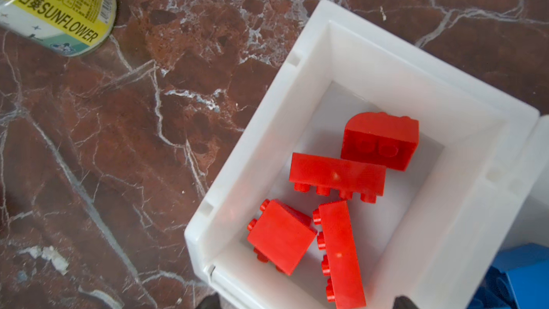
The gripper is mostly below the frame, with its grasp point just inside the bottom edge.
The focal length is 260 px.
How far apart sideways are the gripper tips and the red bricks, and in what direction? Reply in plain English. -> 24 millimetres to the right to line up with the red bricks.
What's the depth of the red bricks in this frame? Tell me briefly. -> Roughly 175 millimetres from the viewpoint.
